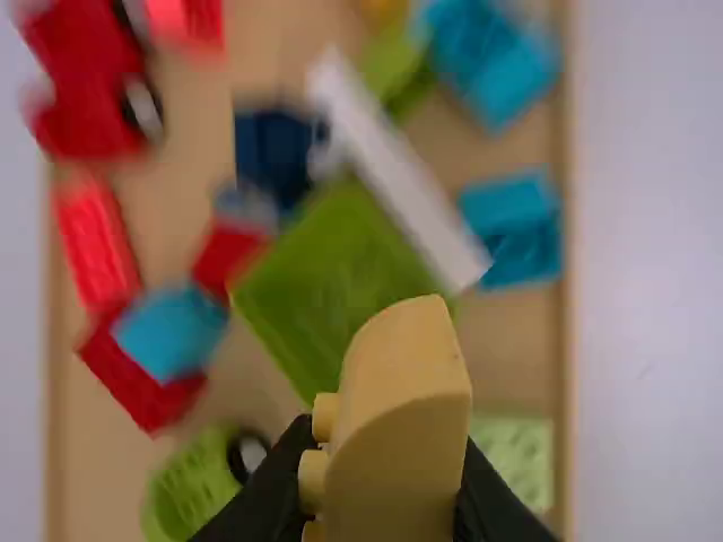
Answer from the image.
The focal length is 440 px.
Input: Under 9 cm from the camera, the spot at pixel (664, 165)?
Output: No.
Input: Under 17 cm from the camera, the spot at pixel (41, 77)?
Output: No.
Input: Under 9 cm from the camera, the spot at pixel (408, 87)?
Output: No.
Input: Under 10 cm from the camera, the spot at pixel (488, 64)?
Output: No.
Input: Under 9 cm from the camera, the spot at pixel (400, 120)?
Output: No.
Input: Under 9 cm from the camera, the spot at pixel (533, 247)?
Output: No.
